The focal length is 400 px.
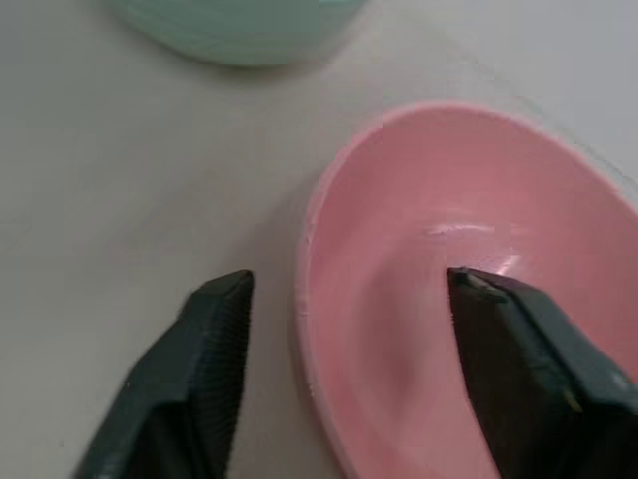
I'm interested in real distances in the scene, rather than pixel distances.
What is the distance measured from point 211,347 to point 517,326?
0.054 metres

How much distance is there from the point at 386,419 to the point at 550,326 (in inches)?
2.83

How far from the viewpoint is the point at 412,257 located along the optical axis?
0.485 ft

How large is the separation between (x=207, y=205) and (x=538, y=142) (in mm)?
129

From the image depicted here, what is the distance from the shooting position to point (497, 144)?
149 millimetres

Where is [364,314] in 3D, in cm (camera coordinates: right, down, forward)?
(1.7, 2.6, 13.4)

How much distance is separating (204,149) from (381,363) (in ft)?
0.338

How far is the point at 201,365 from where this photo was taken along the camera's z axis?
0.063 meters

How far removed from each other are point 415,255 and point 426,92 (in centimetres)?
10.4

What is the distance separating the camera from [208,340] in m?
0.067

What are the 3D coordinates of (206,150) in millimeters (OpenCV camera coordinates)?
(-42, -35, 154)

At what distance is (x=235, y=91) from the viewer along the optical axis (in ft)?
0.541

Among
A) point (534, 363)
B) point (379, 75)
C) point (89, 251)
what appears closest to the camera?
point (534, 363)

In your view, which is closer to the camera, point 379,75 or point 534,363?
point 534,363

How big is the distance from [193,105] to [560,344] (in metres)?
0.147

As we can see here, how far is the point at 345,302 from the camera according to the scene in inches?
5.25

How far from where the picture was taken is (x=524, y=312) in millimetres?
70

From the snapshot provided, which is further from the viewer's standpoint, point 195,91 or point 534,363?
point 195,91

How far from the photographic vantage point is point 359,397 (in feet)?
0.400

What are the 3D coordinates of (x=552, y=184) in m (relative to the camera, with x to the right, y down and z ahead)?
(0.095, -0.022, 0.156)

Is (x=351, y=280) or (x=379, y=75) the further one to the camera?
(x=379, y=75)

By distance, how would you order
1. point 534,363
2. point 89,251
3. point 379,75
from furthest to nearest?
point 379,75 → point 89,251 → point 534,363

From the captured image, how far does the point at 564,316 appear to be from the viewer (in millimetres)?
67
